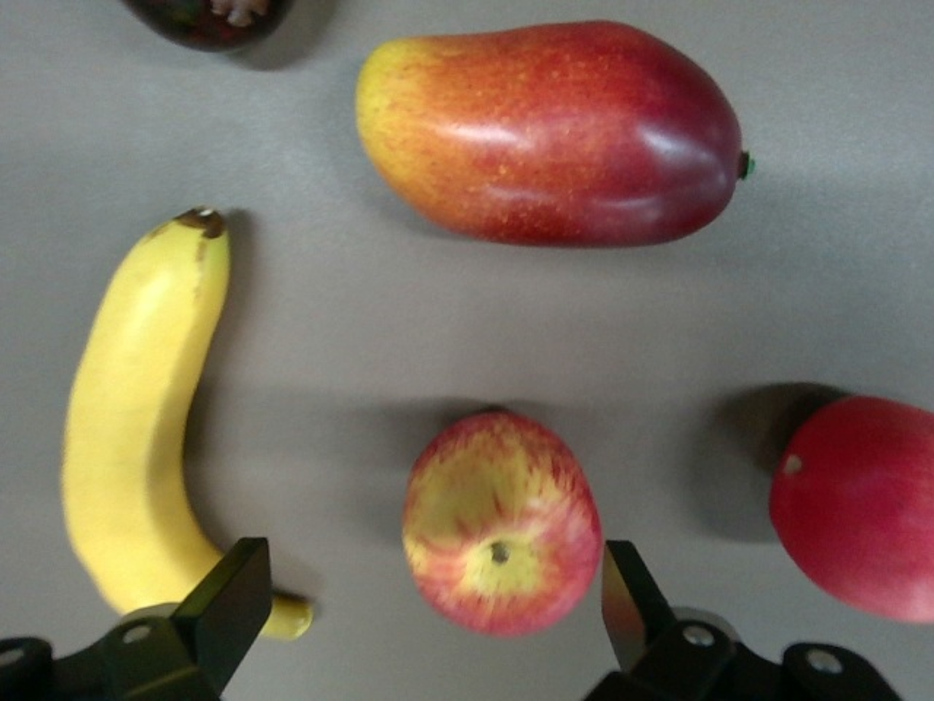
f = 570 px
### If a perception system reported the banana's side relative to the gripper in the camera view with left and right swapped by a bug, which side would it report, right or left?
right

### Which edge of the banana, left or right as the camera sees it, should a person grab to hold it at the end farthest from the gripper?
left

